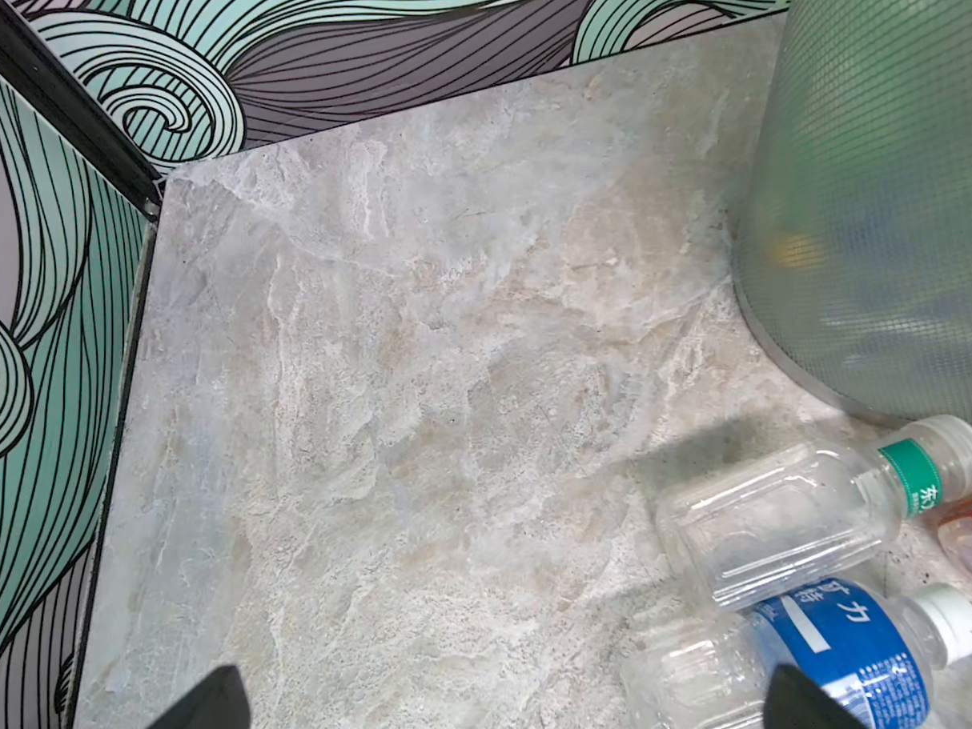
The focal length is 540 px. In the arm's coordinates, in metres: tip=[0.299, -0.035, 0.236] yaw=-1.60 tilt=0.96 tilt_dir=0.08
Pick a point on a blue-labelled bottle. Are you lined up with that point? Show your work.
Blue-labelled bottle: at (829, 648)
Going straight down, the gripper lands at: (573, 672)
Offset right in the image ≈ 0.114 m
Offset up in the image ≈ 0.008 m
Image right, in the arm's axes = (cos(yaw), sin(yaw)) = (cos(-1.60), sin(-1.60)) = (-0.029, -1.000)
Image up, in the arm's axes = (-sin(yaw), cos(yaw)) = (1.000, -0.029)
Move = offset right * image right + offset up * image up = 0.114 * (-0.029, -1.000) + 0.008 * (1.000, -0.029) = (0.005, -0.114) m
New position = tip + move = (0.299, -0.035) + (0.005, -0.114) = (0.304, -0.149) m
Distance to move = sqrt(0.005^2 + (-0.114)^2) = 0.114 m
Lined up (within 0.02 m)? 0.114 >= 0.02, so no
